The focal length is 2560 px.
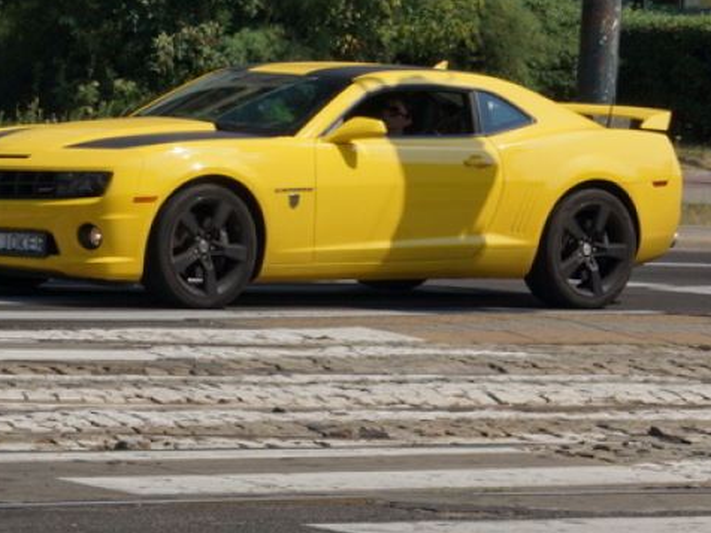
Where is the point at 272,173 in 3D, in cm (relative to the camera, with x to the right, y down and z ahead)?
(-45, -51, 1402)

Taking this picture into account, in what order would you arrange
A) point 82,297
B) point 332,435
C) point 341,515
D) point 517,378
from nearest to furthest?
point 341,515, point 332,435, point 517,378, point 82,297

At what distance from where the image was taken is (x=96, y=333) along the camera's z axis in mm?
12370

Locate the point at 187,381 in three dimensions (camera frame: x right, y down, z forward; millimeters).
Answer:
(-718, 491, 10931)

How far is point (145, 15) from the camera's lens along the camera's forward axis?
1263 inches

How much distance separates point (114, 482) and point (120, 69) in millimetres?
24307

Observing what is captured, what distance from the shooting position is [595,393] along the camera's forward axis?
1127cm

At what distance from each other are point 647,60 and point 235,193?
20.4 metres

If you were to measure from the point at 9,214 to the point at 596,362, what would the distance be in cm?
334

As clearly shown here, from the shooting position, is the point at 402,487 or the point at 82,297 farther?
the point at 82,297

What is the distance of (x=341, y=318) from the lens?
13910 millimetres

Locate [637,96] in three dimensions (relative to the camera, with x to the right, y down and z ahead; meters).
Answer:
(3.71, -2.25, 33.84)

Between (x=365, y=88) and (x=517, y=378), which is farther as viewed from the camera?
(x=365, y=88)

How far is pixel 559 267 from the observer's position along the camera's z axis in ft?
50.1

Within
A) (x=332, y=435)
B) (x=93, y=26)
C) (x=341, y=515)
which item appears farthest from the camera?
(x=93, y=26)

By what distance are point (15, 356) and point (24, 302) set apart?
2.48 m

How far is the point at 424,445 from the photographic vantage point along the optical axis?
978 cm

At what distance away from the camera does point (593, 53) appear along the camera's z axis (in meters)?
23.5

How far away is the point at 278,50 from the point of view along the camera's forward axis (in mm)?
31983

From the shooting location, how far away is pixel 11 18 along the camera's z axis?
3310cm

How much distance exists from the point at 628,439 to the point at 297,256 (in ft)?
14.5

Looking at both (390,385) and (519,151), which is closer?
(390,385)

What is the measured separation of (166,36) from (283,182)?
1796cm
